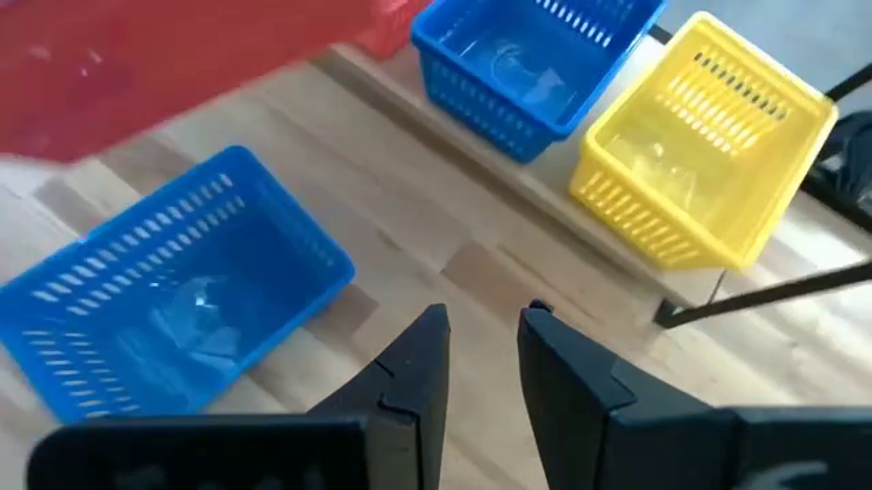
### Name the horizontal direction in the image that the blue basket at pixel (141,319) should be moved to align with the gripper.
Right

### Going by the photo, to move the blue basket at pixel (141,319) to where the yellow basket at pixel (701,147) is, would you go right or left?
Right

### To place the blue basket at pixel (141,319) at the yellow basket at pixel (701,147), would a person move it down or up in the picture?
Up

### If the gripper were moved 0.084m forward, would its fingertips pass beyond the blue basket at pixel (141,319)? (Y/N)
N

